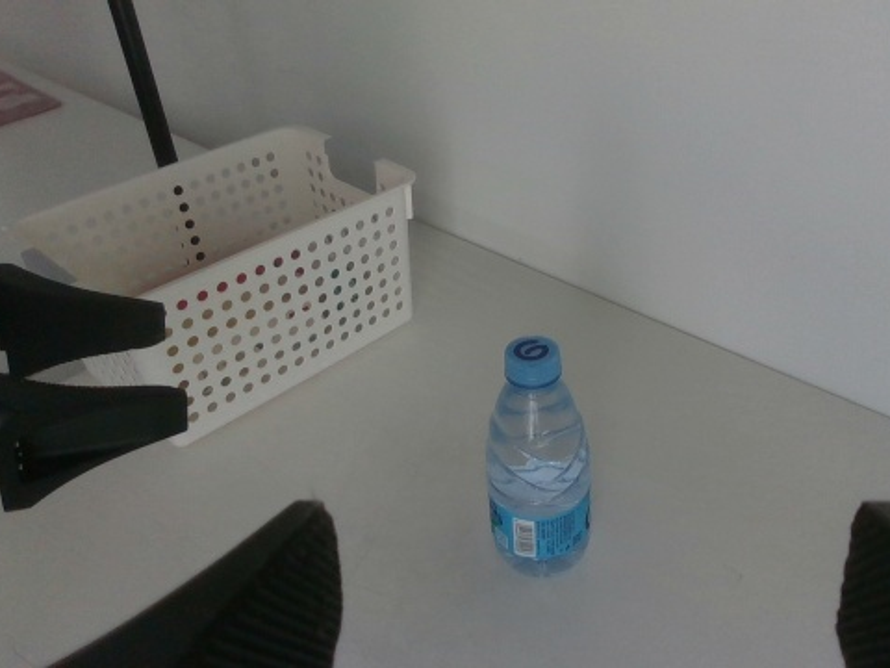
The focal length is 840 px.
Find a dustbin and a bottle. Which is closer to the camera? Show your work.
Dustbin: pixel (236, 260), depth ≈ 58.8 cm
Bottle: pixel (542, 455), depth ≈ 47.0 cm
Depths: 47.0 < 58.8
Closer to the camera: bottle
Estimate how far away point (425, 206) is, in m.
0.912
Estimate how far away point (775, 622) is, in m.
0.509
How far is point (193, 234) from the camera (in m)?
0.763
